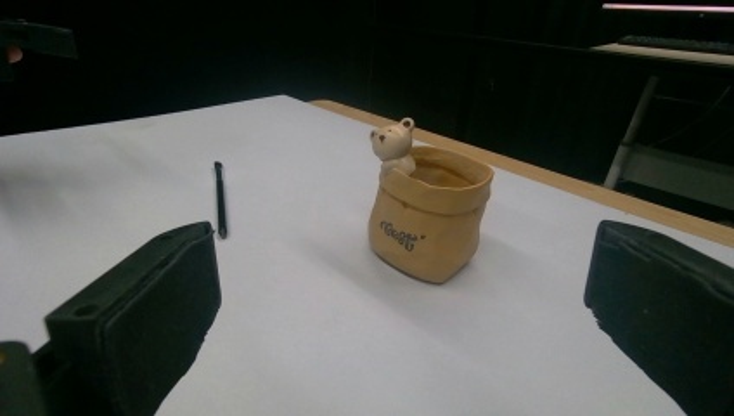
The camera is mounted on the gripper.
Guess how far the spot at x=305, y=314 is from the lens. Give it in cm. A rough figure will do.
24cm
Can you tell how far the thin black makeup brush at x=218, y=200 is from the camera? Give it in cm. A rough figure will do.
35cm
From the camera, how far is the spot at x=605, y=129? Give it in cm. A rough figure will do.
183cm
